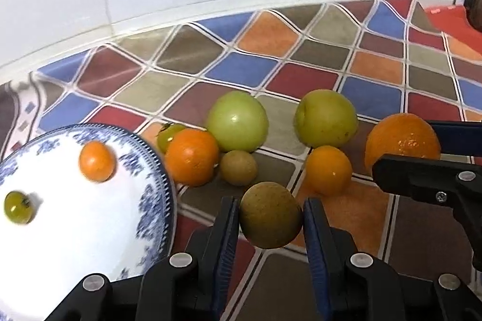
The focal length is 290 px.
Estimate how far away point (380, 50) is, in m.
0.398
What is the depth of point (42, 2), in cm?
25.5
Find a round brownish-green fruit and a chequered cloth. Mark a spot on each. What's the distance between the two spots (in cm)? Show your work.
Round brownish-green fruit: at (270, 220), depth ≈ 11.6 cm
Chequered cloth: at (312, 74), depth ≈ 34.1 cm
Offset in the image plane ≈ 11.5 cm
Depth offset = 34.1 - 11.6 = 22.5 cm
Distance = √(offset in the image plane² + depth offset²) = √(11.5² + 22.5²) = 25.3 cm
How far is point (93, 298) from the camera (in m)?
0.059
